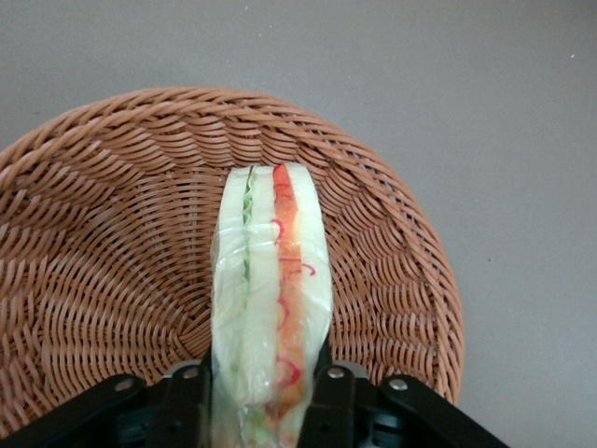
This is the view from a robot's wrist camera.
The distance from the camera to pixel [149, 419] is 10.3cm.
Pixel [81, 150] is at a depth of 18.9cm.
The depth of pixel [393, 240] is 21.0cm.
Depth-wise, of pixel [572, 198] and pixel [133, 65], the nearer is pixel [133, 65].
